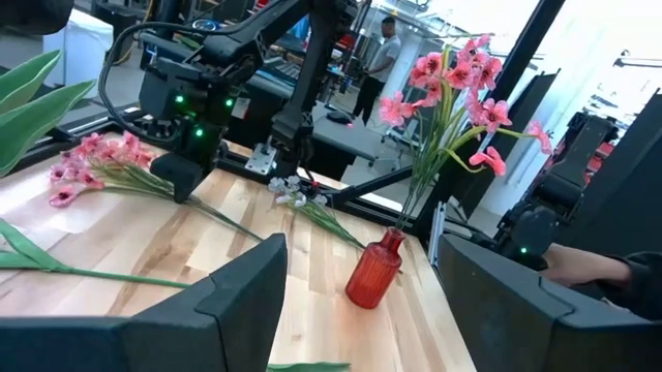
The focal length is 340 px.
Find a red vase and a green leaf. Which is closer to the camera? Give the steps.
Red vase: at (373, 275), depth ≈ 49.2 cm
Green leaf: at (22, 81), depth ≈ 16.5 cm
Depths: 16.5 < 49.2
Closer to the camera: green leaf
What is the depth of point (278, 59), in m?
1.280
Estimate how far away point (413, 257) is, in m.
0.719
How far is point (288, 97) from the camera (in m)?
1.022
